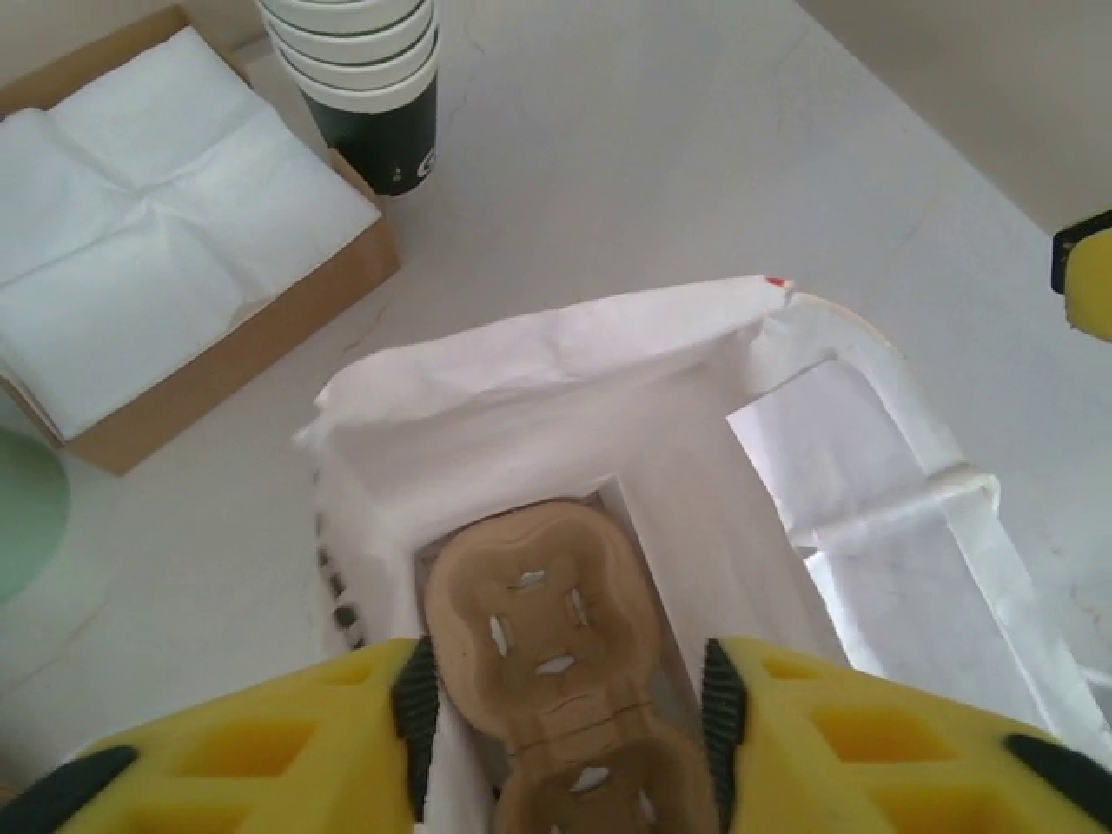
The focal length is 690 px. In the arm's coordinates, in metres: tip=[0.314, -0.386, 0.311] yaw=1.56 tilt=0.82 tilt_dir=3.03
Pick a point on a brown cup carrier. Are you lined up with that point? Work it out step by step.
Brown cup carrier: pixel (539, 603)
Spot straight below the gripper: (514, 678)
Offset right in the image ≈ 0.013 m
Offset up in the image ≈ 0.037 m
Image right, in the arm's axes = (cos(yaw), sin(yaw)) = (cos(1.56), sin(1.56)) = (0.011, 1.000)
Image up, in the arm's axes = (-sin(yaw), cos(yaw)) = (-1.000, 0.011)
Move = offset right × image right + offset up × image up = 0.013 × (0.011, 1.000) + 0.037 × (-1.000, 0.011) = (-0.037, 0.013) m
New position = tip + move = (0.314, -0.386) + (-0.037, 0.013) = (0.277, -0.373) m
Distance to move = √((-0.037)² + 0.013²) = 0.039 m
Lined up (within 0.02 m)? 0.039 ≥ 0.02, so no
